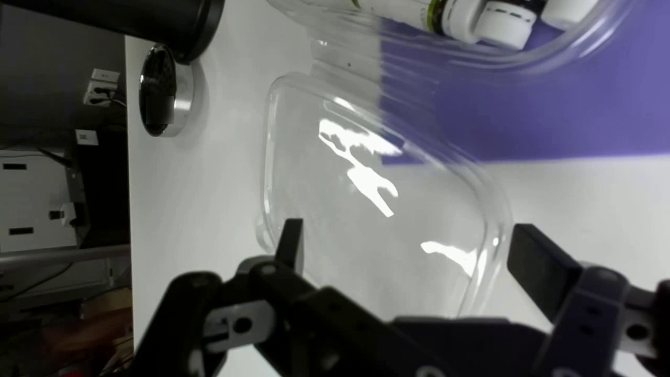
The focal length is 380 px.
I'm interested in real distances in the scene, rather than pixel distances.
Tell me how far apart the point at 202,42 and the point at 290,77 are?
0.135 metres

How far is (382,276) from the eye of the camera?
0.237 m

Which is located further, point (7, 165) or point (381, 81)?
point (7, 165)

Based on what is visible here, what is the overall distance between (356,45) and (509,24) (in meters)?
0.106

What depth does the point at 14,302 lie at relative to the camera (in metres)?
2.125

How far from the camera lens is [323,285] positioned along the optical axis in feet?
0.898

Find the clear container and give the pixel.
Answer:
[528, 62]

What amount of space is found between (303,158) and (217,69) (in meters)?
0.150

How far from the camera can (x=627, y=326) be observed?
0.114 meters

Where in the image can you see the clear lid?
(335, 209)

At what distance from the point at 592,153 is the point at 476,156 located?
4.9 centimetres

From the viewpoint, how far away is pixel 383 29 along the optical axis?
0.226 metres

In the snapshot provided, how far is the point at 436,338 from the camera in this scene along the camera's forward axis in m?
0.090

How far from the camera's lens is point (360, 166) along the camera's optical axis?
246 millimetres

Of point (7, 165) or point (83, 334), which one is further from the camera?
point (83, 334)

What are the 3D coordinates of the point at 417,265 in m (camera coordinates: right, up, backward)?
(0.046, -0.043, -0.220)

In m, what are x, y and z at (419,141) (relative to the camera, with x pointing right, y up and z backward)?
(0.046, 0.027, -0.216)

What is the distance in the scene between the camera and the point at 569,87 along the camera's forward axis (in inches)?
6.45
